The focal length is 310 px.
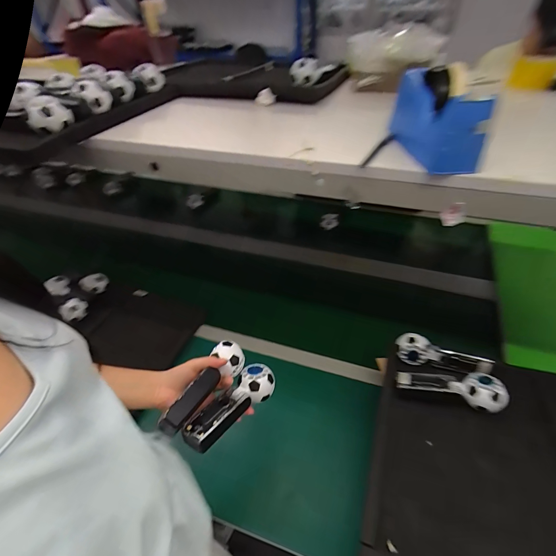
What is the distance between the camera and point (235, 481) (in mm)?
581

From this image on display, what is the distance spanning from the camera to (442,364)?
64.3cm

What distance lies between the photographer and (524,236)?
3.756ft

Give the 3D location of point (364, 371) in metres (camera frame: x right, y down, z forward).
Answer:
(0.221, 0.240, 0.782)

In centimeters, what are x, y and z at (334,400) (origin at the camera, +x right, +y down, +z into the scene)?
(13.1, 28.3, 70.7)

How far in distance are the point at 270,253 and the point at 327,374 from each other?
556 mm

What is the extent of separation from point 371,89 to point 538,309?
2.645 ft

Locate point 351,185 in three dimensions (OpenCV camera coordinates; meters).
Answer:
(0.119, -0.149, 0.493)

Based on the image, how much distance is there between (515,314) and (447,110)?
797 mm

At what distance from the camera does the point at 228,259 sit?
124.9cm

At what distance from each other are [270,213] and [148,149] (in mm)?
1024

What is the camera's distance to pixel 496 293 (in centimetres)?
100.0

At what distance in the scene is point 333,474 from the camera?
576mm

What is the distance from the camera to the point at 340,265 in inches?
44.05

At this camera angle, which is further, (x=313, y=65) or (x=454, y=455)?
(x=313, y=65)

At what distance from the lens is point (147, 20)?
1.090 meters

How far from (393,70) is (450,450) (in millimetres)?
828

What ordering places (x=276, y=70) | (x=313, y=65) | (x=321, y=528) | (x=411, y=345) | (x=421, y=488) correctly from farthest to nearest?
(x=276, y=70) > (x=313, y=65) > (x=411, y=345) > (x=321, y=528) > (x=421, y=488)

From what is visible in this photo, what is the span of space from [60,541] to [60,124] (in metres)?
0.651

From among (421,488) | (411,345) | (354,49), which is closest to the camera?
(421,488)

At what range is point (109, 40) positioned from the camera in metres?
1.061

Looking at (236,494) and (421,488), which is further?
(236,494)

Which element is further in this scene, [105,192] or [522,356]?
[105,192]
